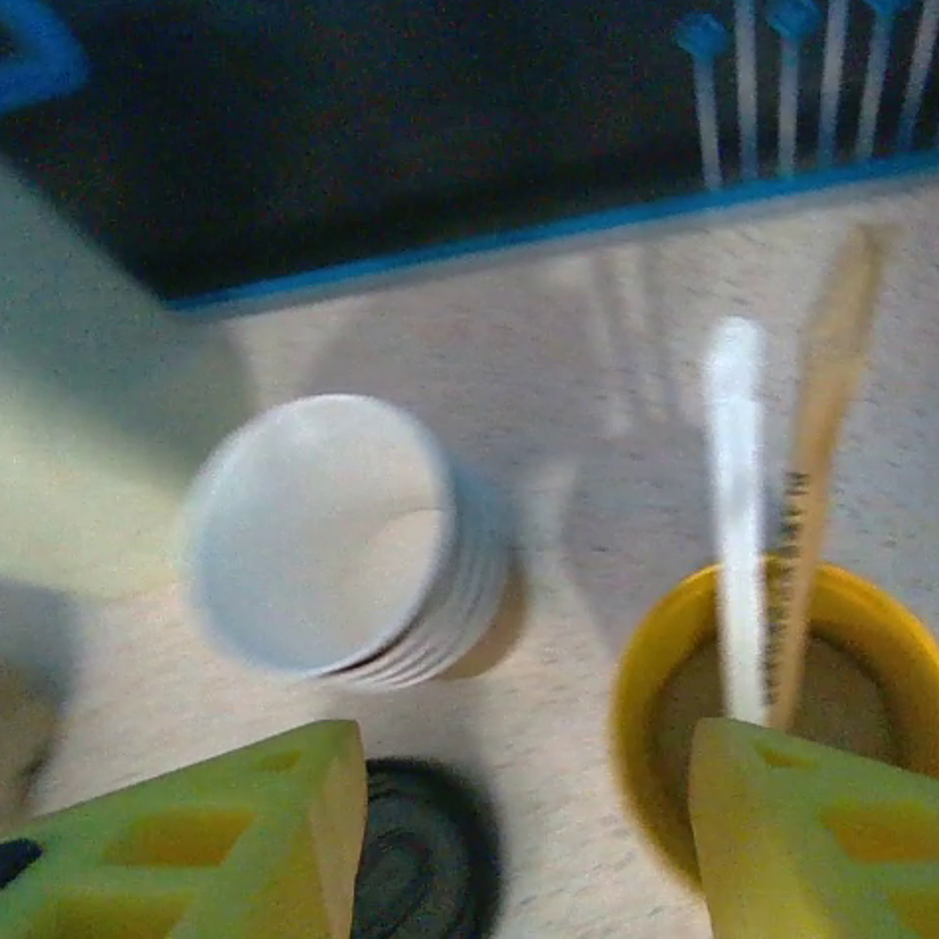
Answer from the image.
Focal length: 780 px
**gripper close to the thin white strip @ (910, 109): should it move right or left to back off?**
Left

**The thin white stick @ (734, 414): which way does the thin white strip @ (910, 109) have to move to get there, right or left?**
Left

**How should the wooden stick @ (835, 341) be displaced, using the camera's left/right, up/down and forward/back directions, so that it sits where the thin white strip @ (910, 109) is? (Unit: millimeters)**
116 millimeters right, then 142 millimeters up, then 190 millimeters forward

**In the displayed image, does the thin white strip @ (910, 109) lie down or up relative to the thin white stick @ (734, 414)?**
Up

